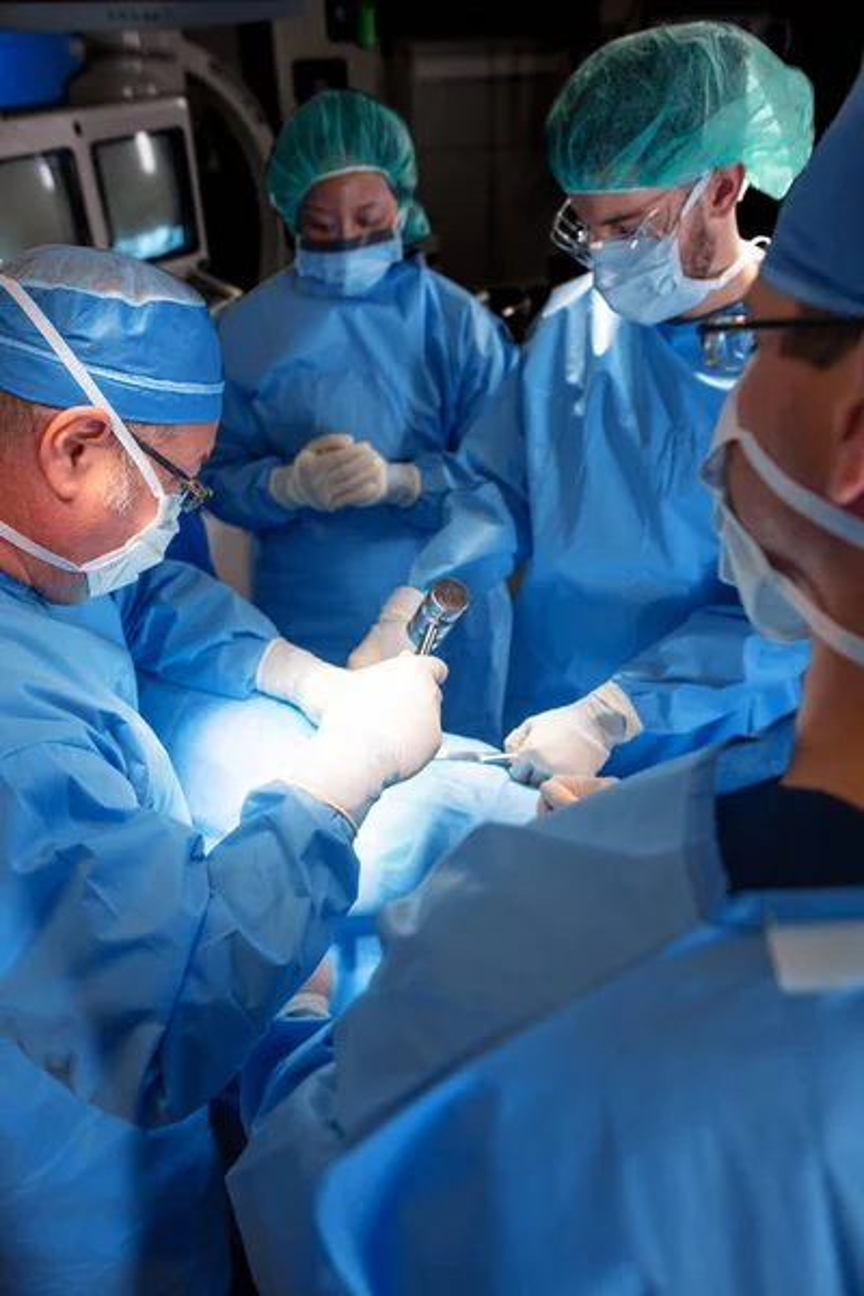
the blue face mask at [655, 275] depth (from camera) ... 139 centimeters
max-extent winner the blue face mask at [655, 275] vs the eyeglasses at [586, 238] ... the blue face mask
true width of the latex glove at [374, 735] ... 10 centimeters
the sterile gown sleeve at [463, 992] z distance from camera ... 82 centimeters
